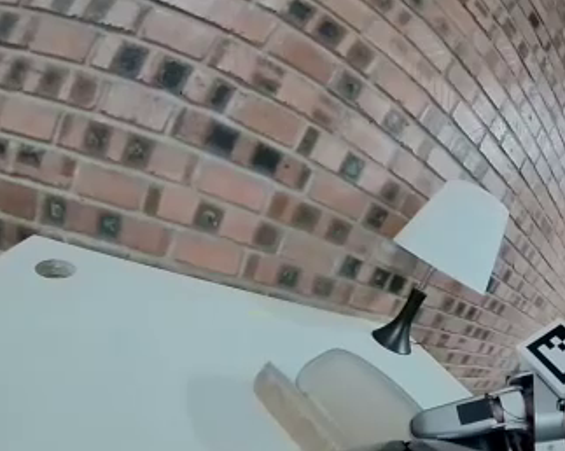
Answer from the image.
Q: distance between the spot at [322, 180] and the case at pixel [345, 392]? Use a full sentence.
The estimated distance from the case at pixel [345, 392] to the spot at [322, 180] is 36.2 cm.
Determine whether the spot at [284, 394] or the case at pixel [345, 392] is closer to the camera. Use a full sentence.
Measured from the camera, the closer of the spot at [284, 394] and the case at pixel [345, 392] is the spot at [284, 394].
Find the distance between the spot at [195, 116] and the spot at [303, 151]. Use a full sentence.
Measured in 3D, the distance from the spot at [195, 116] to the spot at [303, 151] is 17.8 cm.
